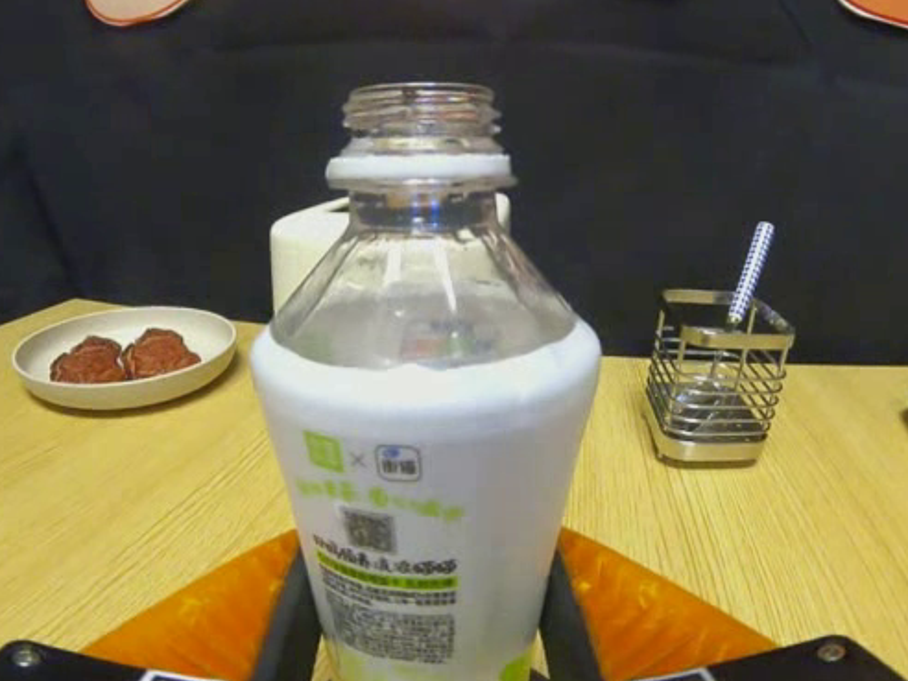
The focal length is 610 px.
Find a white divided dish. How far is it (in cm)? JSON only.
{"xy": [174, 382], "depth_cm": 36.6}
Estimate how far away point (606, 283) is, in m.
0.524
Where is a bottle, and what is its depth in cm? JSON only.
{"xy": [421, 351], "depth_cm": 8.3}
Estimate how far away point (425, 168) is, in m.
0.089
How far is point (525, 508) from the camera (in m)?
0.090
